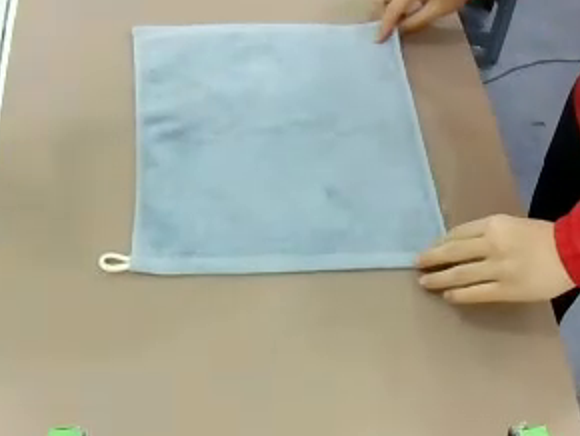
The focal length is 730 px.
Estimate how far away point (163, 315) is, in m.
0.70
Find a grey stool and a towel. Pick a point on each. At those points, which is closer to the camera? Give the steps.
Grey stool: pixel (487, 19), depth ~ 218.2 cm
Towel: pixel (283, 159), depth ~ 79.9 cm
Comparison: 79.9 < 218.2
Answer: towel
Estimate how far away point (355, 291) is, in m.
0.73
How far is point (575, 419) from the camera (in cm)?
69.9
